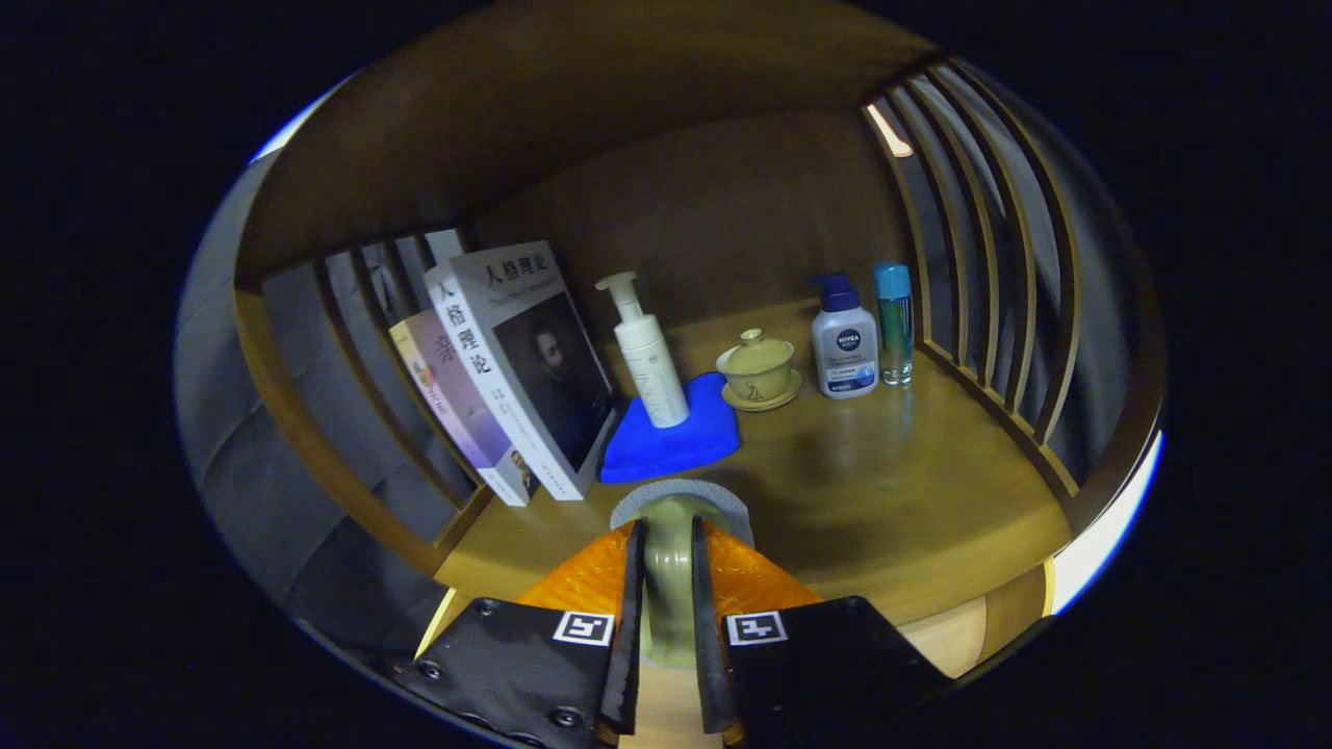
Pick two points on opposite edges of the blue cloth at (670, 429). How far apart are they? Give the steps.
Actual size ≈ 12.7 cm
Opposite edges: (607, 449), (733, 411)
Apparent size = √((733 − 607)² + (449 − 411)²) = 132 px
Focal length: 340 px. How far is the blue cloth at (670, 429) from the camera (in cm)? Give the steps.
Distance from the camera = focal length × actual size / apparent size = 340 × 12.7 / 132 = 32.7 cm
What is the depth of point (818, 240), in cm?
32.4
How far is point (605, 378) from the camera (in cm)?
40.4
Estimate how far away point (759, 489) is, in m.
0.25
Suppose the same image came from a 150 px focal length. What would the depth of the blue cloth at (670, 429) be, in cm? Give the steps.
Distance from the camera = focal length × actual size / apparent size = 150 × 12.7 / 132 = 14.4 cm
